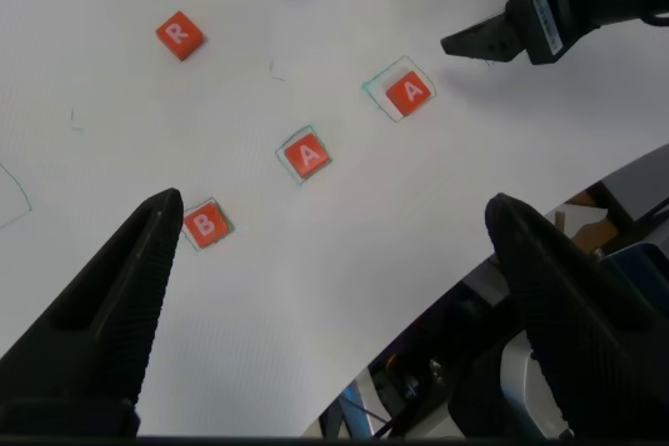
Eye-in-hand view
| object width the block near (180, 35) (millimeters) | 33 |
